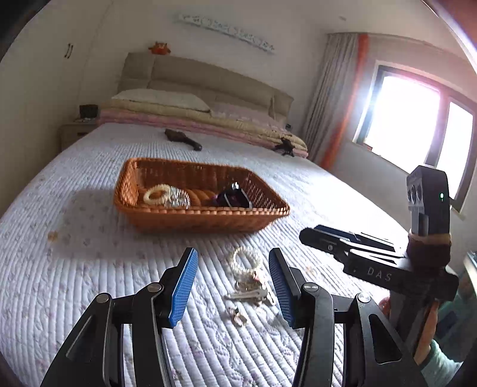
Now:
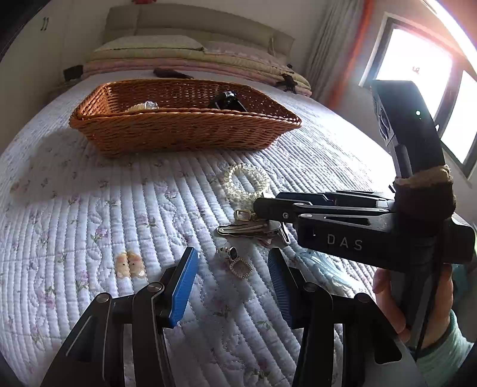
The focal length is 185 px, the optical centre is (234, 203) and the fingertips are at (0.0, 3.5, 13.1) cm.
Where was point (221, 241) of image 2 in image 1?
[229, 302]
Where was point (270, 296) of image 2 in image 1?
[259, 337]
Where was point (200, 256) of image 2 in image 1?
[215, 312]
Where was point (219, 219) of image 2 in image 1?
[227, 288]
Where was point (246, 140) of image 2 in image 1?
[246, 225]
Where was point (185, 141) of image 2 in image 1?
[201, 227]
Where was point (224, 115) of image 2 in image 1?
[233, 214]
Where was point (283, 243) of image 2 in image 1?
[270, 304]
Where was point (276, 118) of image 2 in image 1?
[270, 212]
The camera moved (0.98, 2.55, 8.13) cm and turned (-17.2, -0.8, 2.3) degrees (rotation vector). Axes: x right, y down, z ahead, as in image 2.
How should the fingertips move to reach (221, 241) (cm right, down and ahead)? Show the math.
In image 1: (229, 302)
Lens distortion: too large to triangulate
Depth by eye ≈ 14.1 cm
Right of the camera = (x - centre x) · depth / focal length = (221 - 234) · 14.1 / 185 = -1.0 cm
Down from the camera = (y - centre y) · depth / focal length = (241 - 203) · 14.1 / 185 = 2.9 cm
From the fingertips = (right, down, depth) - fingertips = (-1.0, 2.9, 14.1) - (0.0, 3.5, 13.1) = (-1.0, -0.6, 1.0) cm
Between the fingers? maybe
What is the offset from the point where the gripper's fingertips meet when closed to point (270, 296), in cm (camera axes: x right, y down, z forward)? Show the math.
In image 1: (259, 337)
Lens distortion: too large to triangulate
Depth by eye ≈ 11.9 cm
Right of the camera ≈ 2.6 cm
Down from the camera ≈ 6.6 cm
From the fingertips = (right, down, depth) - fingertips = (2.6, 6.6, 11.9) - (0.0, 3.5, 13.1) = (2.6, 3.1, -1.2) cm
Between the fingers? no
